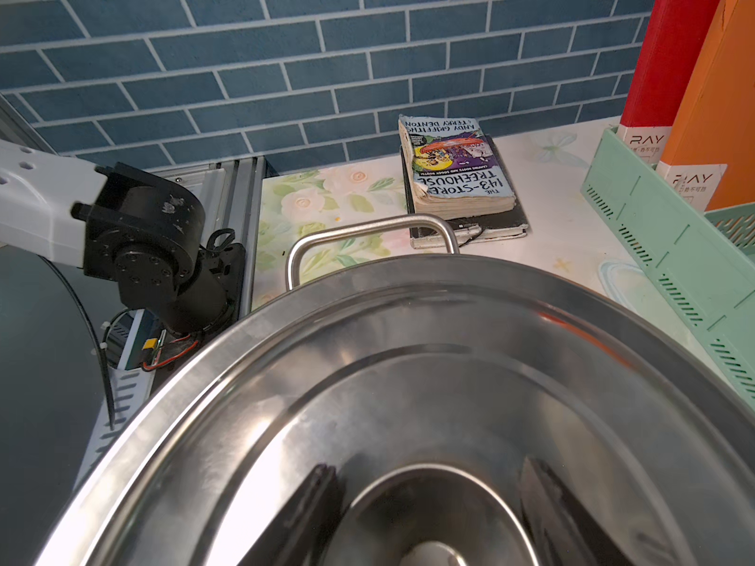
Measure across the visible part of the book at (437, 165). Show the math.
Physical size ~ 13.9 cm
Edges: (405, 170), (497, 158)
Apparent size = sqrt((497 - 405)**2 + (170 - 158)**2) = 93 px
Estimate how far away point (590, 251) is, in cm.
40.9
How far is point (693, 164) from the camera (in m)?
0.332
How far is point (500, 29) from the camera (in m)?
0.491
